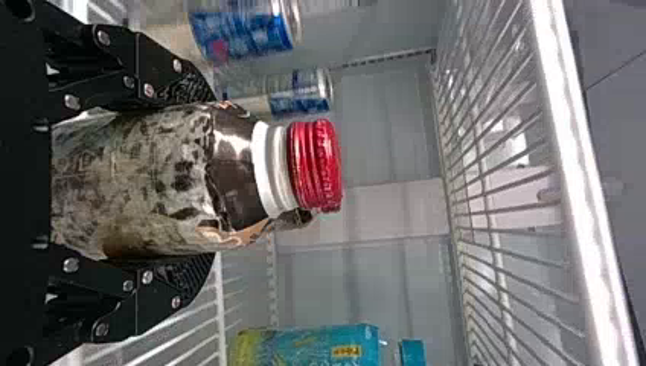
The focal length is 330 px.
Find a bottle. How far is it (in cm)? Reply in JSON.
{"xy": [180, 179], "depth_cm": 12.3}
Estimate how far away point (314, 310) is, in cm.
51.8
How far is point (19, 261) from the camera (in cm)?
7.7
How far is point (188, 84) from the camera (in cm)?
15.3
